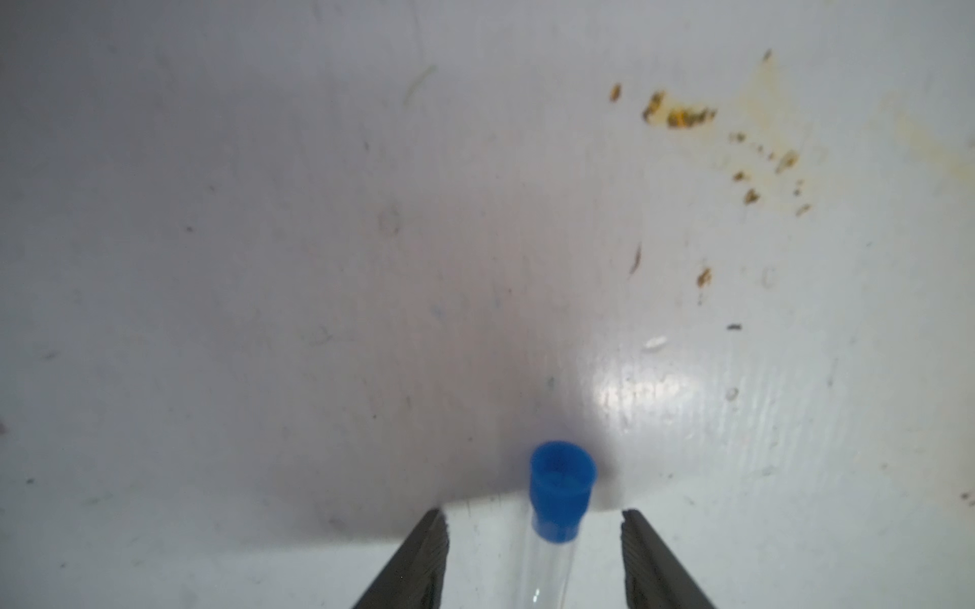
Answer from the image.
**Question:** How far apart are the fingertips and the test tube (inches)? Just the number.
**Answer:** 0.8

